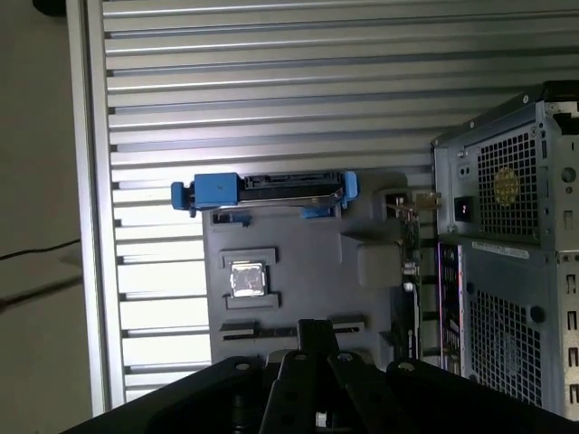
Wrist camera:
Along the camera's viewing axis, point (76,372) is 1.153 m out.
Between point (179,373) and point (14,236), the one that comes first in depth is point (179,373).
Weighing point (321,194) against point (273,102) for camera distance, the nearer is point (321,194).
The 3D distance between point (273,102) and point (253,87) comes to 0.027 m.
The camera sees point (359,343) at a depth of 0.373 m.
